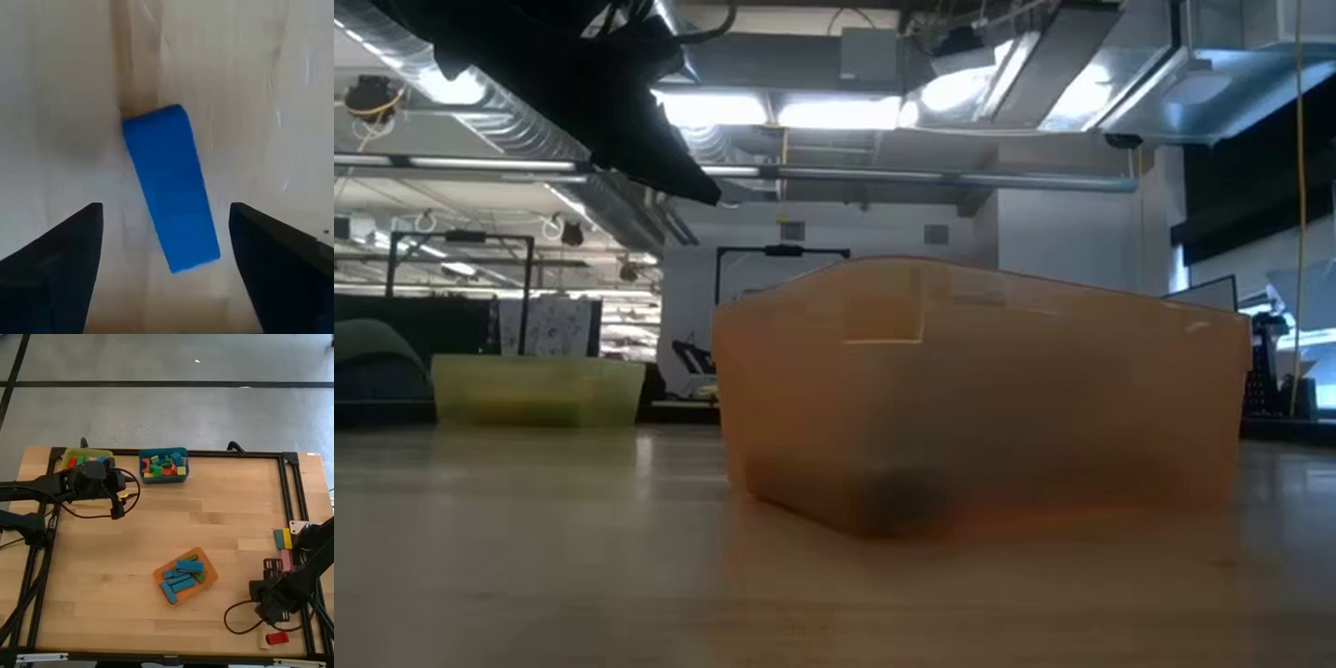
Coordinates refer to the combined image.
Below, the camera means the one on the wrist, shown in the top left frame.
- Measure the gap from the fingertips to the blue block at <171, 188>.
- 1.7 centimeters.
